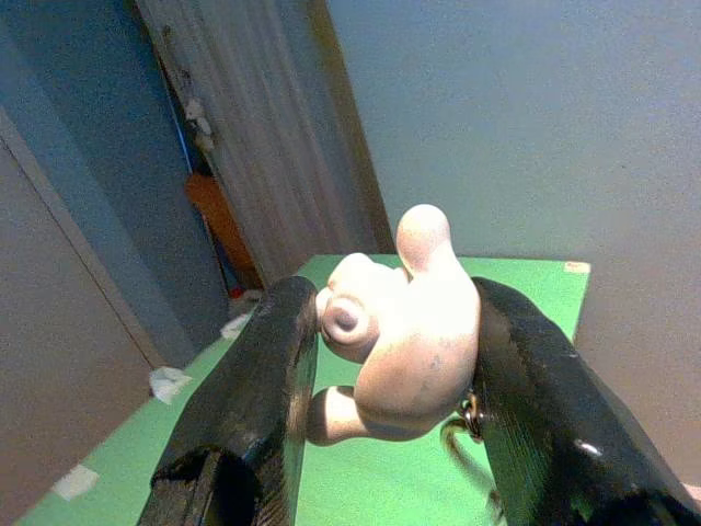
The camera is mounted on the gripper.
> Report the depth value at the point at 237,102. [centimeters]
Approximately 88.2 cm.
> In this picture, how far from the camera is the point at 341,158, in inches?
Approximately 32.9 in.
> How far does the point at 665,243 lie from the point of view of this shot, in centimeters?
Approximately 53.4 cm.
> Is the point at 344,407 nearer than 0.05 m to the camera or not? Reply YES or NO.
NO.
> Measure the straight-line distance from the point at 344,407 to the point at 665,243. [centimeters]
Approximately 58.5 cm.
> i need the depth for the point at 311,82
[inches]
Approximately 30.5 in.
